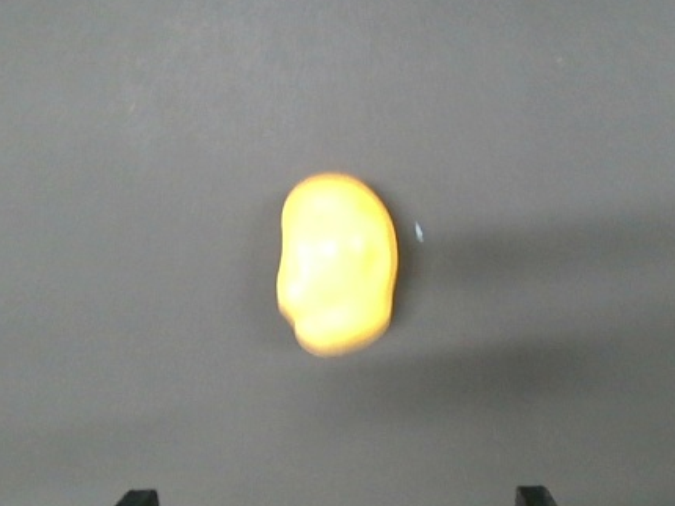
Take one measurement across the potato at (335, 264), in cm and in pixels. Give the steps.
Actual size ≈ 6.2 cm
Endpoints: (280, 260), (397, 270)
Size in pixels = √((397 - 280)² + (270 - 260)²) = 117 px
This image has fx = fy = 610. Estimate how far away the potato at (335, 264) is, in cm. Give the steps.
Depth = focal length · actual size / size in pixels = 610 · 6.2 / 117 = 32.3 cm
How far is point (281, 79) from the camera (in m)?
0.335
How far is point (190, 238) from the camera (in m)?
0.358
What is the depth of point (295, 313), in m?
0.325
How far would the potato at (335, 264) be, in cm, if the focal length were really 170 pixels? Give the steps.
Depth = focal length · actual size / size in pixels = 170 · 6.2 / 117 = 9.0 cm
